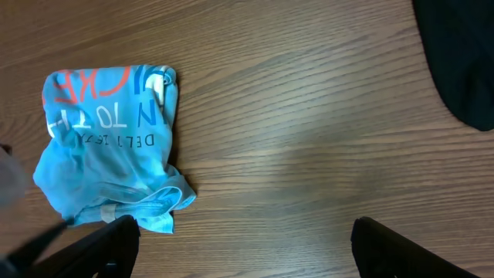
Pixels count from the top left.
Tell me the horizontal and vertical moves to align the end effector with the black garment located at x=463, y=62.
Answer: Right by 9.4 inches; up by 1.3 inches
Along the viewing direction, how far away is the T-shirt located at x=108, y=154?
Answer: Approximately 13.3 inches
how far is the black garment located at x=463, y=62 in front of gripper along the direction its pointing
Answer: Approximately 8.4 inches
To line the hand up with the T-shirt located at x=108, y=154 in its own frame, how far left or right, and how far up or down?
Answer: Left by 7.3 inches; down by 3.5 inches
